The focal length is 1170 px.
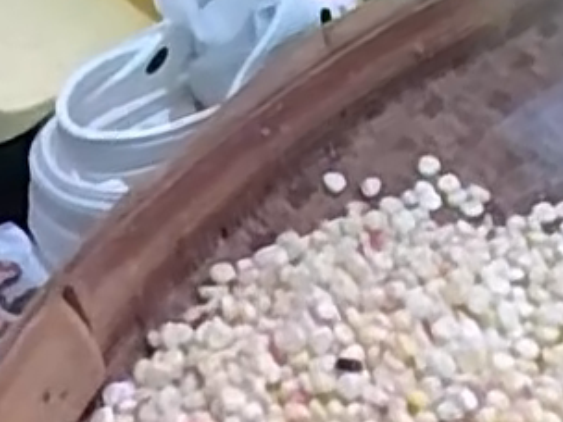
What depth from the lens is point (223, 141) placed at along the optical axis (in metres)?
0.47

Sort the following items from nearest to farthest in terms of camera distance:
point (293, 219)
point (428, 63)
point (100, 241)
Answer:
point (100, 241) < point (293, 219) < point (428, 63)

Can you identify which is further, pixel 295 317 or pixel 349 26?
pixel 349 26

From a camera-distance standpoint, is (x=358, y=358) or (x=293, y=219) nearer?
(x=358, y=358)

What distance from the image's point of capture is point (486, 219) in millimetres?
514

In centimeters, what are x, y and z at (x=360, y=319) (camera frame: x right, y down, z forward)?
(3.0, 4.1, 43.9)

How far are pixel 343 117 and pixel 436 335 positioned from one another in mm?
135

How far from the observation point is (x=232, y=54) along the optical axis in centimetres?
54.1

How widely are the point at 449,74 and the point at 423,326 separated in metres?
0.18

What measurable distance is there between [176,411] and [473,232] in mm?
157

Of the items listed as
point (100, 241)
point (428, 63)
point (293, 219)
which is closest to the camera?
point (100, 241)

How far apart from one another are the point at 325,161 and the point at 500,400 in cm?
16.0

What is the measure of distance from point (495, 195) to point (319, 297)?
12.0 centimetres

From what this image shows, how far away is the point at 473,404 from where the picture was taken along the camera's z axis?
0.41m

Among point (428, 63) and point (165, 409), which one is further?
point (428, 63)

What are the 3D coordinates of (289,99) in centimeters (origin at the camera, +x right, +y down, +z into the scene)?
(0.4, -4.7, 49.2)

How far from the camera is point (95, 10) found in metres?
0.56

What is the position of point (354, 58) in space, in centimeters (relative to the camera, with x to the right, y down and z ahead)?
(3.3, -6.9, 52.4)

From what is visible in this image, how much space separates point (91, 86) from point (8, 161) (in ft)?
0.19

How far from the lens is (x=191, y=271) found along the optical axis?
47.2 centimetres

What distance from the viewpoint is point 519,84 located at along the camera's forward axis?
0.59 meters

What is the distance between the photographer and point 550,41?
624 mm

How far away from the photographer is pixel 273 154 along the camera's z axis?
49.5cm
